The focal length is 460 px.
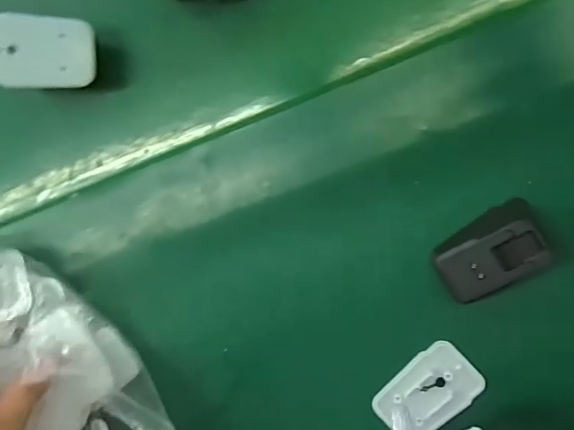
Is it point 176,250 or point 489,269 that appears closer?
point 489,269

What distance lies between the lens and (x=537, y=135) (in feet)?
0.937

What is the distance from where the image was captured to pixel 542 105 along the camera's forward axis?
0.937 feet

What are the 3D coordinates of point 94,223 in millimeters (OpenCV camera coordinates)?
(-134, 7, 348)

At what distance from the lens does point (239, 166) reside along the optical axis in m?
0.304

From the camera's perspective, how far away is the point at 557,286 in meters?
0.276

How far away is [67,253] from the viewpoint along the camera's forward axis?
0.357 m

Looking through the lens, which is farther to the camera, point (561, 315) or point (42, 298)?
point (42, 298)

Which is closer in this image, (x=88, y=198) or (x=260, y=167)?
(x=260, y=167)

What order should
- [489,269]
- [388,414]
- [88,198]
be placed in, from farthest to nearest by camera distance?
[88,198] → [388,414] → [489,269]

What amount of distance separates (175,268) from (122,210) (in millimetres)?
57

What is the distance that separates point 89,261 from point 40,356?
2.79 inches

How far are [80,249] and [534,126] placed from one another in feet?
1.072

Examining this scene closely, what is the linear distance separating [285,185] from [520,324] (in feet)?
0.589

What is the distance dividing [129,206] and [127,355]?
0.105 metres

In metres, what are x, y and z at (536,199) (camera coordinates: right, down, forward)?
(0.167, -0.010, 0.287)

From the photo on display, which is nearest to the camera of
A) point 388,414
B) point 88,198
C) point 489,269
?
point 489,269

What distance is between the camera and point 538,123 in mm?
286

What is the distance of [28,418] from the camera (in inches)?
12.02

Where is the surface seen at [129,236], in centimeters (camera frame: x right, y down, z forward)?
(-10.6, 1.6, 33.6)

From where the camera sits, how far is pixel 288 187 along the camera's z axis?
1.001 feet

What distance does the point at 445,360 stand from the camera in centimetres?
28.4

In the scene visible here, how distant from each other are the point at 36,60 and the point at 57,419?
0.228 meters
